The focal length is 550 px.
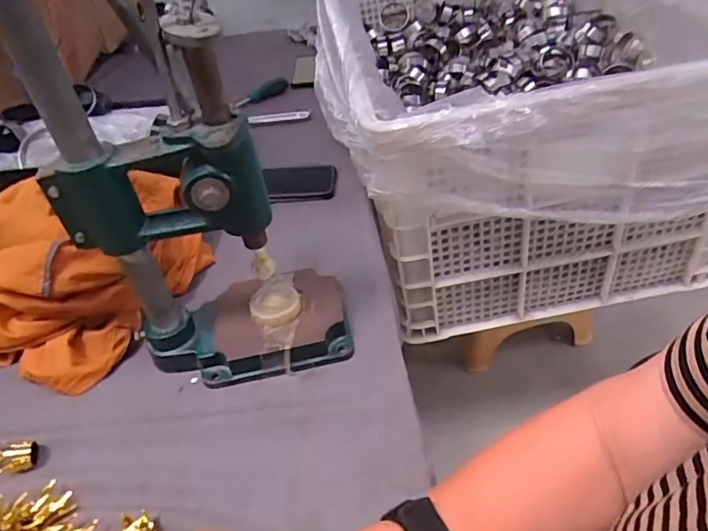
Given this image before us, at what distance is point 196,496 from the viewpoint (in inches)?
18.17

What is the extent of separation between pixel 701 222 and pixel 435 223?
44.0 centimetres

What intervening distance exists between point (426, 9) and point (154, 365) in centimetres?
113.3

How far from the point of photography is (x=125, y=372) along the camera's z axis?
1.891ft

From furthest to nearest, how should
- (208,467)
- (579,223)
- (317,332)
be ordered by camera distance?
1. (579,223)
2. (317,332)
3. (208,467)

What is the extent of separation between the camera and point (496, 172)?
72.2 cm

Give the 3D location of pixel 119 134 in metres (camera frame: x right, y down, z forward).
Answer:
(-0.331, -0.186, 0.786)

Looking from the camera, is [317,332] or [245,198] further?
[317,332]

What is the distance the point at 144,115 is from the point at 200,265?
0.28 meters

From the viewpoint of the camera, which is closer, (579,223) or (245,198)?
(245,198)

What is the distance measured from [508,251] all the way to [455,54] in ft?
2.00

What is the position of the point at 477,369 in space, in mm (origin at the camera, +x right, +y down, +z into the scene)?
(324, 271, 1424)

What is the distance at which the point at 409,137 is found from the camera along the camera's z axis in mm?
669

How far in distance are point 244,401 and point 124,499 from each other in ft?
0.41

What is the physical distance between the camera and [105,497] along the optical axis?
472mm

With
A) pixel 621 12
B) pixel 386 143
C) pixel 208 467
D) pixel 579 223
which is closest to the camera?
pixel 208 467

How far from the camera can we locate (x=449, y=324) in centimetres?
92.7

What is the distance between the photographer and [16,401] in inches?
22.42

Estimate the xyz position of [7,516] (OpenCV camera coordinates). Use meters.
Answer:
(-0.280, 0.203, 0.455)

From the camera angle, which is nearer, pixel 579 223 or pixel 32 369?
pixel 32 369

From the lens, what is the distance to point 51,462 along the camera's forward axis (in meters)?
0.51

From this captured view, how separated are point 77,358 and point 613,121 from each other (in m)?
0.68

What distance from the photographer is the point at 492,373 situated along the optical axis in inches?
55.98
